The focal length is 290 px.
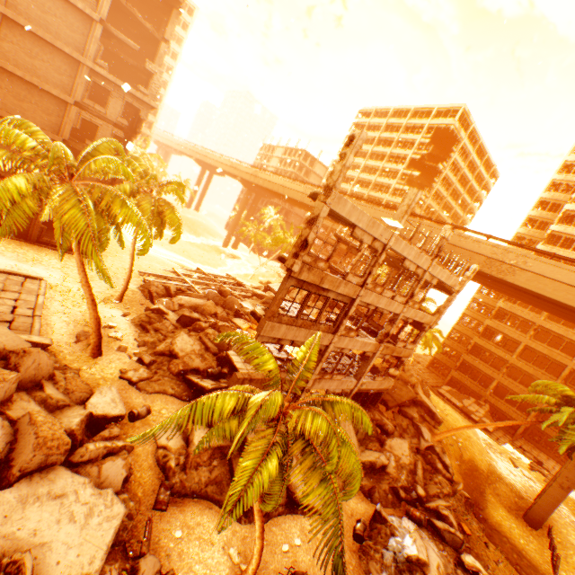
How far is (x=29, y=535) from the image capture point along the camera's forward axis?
25.6 ft

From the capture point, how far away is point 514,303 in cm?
4391

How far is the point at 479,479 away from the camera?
2650 cm

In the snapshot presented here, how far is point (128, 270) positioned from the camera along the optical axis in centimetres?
2280

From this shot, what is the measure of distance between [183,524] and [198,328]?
11715 mm

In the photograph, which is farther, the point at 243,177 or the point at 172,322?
the point at 243,177

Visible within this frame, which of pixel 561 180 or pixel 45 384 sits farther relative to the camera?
pixel 561 180

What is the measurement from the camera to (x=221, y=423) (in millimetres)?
7891

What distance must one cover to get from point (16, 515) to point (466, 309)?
182 ft

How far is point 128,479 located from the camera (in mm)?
11148

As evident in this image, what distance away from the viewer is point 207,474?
1237cm

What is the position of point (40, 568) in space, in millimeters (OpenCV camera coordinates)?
(-6450, 7343, 7520)

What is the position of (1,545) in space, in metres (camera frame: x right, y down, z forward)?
(-7.30, 6.59, 7.34)

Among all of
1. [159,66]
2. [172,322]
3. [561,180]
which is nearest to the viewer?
[172,322]

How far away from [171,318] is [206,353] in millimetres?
4746

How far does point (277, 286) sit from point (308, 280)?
2915 centimetres

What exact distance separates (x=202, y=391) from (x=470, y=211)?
243 feet

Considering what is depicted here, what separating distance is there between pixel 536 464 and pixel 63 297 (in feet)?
164

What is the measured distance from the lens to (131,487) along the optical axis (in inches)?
437

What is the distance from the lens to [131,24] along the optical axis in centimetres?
2694

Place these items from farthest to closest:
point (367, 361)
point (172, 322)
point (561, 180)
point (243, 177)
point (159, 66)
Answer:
point (243, 177)
point (561, 180)
point (159, 66)
point (172, 322)
point (367, 361)

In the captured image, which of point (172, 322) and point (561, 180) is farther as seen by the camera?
point (561, 180)

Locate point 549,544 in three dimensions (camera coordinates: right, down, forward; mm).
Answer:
(20966, 20534, 23016)
